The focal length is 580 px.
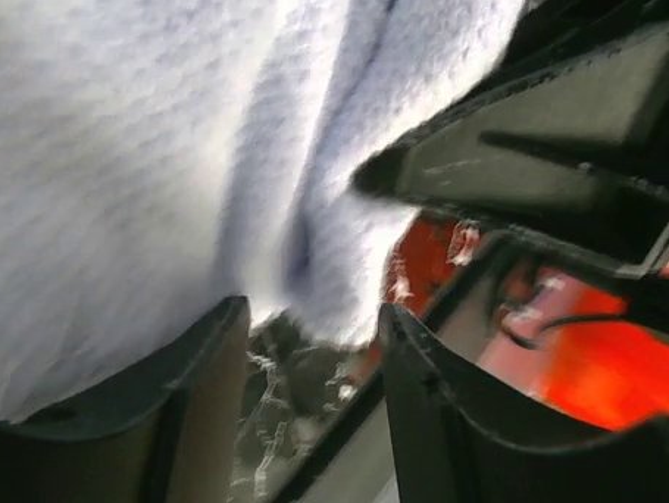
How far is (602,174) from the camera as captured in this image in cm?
14.1

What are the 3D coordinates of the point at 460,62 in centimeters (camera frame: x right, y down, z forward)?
(2.8, -4.3, 12.8)

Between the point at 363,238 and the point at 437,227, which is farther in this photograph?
the point at 437,227

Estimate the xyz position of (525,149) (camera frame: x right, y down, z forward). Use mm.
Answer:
(47, -25, 143)

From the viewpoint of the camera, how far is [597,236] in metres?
0.154

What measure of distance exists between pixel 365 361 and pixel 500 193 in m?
0.156

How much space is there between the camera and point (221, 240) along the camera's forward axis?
134 millimetres

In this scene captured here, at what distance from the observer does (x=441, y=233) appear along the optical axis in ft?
0.957

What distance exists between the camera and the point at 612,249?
15.1cm

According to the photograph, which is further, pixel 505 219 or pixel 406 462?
pixel 505 219

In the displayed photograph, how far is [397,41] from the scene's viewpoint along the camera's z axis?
13.1 centimetres

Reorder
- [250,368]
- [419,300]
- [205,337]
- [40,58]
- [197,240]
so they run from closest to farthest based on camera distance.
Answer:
[40,58] → [205,337] → [197,240] → [250,368] → [419,300]

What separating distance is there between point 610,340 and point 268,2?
623 millimetres

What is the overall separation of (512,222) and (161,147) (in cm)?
9.2

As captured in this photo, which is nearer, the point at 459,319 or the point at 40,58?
the point at 40,58

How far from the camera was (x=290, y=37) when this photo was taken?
4.50 inches

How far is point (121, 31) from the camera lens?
9.4 centimetres

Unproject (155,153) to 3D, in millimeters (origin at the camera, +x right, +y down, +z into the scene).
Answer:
(-35, -19, 109)

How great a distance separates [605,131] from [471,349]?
0.310m

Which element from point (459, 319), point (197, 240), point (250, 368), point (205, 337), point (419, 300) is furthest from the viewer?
point (459, 319)

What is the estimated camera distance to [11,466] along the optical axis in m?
0.041

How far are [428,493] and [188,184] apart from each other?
76mm

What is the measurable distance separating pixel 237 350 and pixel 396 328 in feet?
0.114
